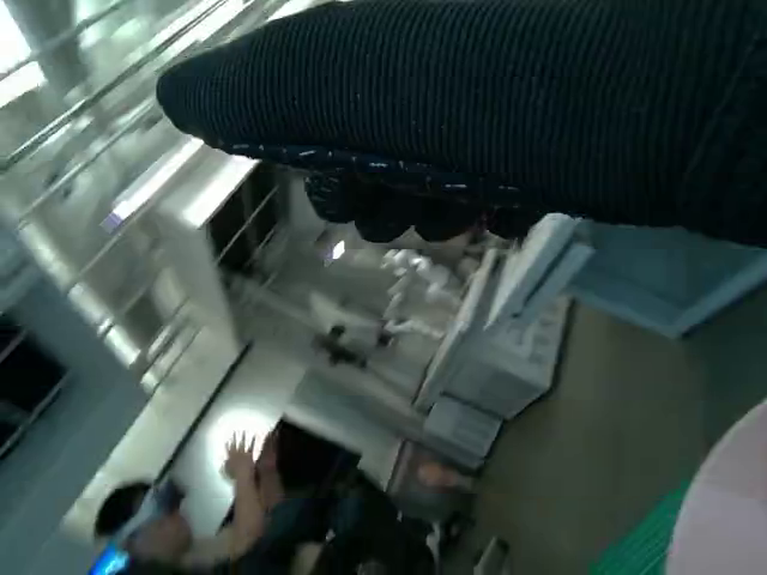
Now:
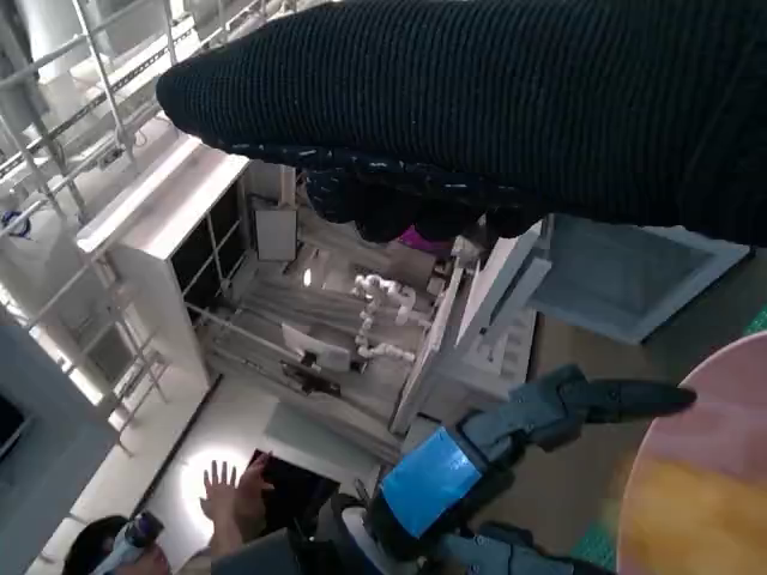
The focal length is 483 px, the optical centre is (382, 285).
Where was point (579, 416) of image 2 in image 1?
moved
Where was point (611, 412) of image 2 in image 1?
moved
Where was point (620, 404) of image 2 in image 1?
moved
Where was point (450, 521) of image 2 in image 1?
moved
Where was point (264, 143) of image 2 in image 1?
on the gripper
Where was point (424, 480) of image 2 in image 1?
moved
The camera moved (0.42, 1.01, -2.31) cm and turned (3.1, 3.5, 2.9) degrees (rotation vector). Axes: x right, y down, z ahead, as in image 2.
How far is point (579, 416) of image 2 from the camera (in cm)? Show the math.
Same point in image 1: it moved, so can't triangulate
Estimated depth: about 23.6 cm
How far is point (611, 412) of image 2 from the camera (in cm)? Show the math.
Same point in image 1: it moved, so can't triangulate
Estimated depth: about 23.7 cm
